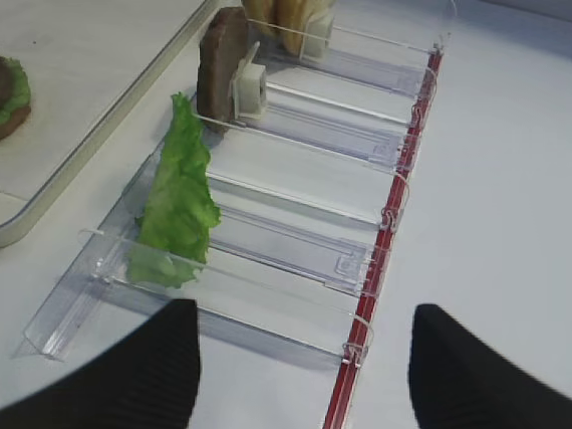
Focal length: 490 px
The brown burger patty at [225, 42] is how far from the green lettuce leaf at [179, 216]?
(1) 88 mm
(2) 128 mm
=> 2
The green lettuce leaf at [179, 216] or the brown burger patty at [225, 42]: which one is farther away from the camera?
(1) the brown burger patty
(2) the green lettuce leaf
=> 1
